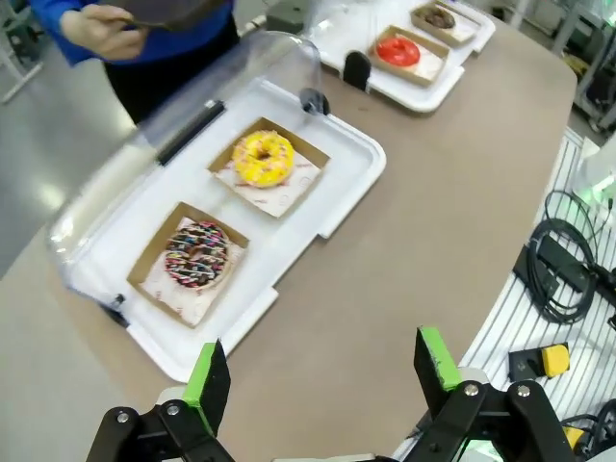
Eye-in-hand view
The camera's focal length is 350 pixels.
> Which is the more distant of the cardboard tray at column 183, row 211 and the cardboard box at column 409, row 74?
the cardboard box
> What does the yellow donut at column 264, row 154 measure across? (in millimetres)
90 mm
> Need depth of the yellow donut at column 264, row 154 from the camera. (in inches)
20.7 in
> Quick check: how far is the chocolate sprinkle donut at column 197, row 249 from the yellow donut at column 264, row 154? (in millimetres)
182 mm
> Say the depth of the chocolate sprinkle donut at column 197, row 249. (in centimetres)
44.9 cm
